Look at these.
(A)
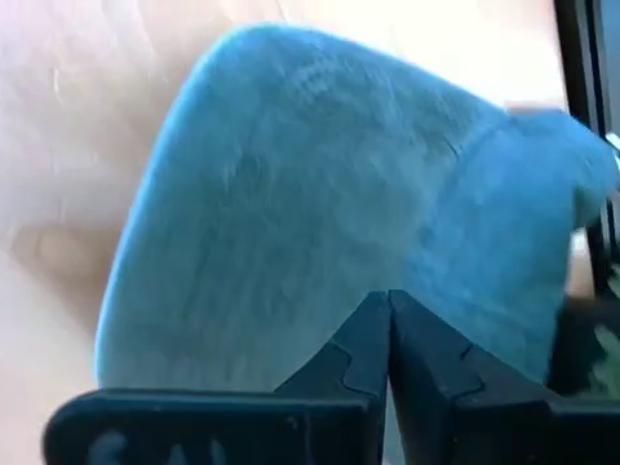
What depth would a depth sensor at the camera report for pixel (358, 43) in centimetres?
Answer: 15.4
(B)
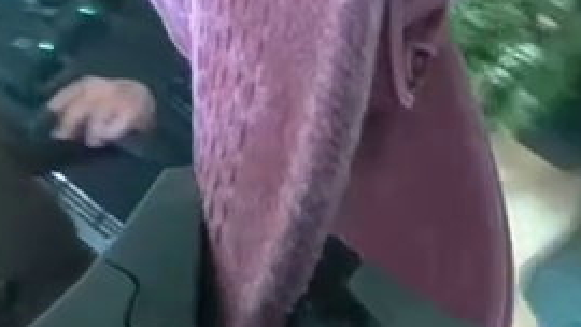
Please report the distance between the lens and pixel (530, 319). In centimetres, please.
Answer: 54.0
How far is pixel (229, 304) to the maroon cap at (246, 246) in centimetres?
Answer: 0.7
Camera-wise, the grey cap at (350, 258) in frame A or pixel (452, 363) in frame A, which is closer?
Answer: pixel (452, 363) in frame A
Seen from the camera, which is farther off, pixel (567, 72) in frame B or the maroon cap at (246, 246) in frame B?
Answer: pixel (567, 72) in frame B
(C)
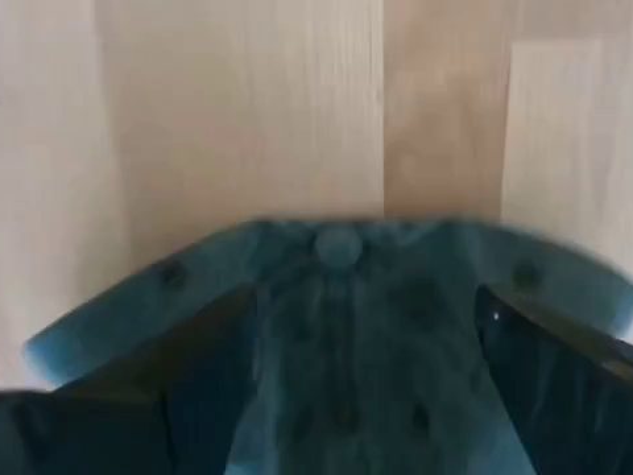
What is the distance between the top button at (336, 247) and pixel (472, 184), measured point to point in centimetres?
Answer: 6.7
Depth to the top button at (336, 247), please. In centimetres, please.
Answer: 13.9
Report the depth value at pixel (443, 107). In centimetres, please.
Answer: 15.8
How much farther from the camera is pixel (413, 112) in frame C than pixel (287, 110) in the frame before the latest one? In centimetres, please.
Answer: 8.3
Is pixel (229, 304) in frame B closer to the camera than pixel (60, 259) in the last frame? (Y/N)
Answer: Y
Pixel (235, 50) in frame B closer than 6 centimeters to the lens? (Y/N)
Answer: N
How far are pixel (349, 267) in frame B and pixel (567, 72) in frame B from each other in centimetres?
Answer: 48.7
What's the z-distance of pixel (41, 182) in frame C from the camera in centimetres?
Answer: 14.4
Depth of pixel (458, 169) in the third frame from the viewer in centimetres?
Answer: 16.6
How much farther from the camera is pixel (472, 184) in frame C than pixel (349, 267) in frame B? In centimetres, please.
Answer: 9.5
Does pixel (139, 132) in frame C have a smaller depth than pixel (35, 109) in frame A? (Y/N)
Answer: N
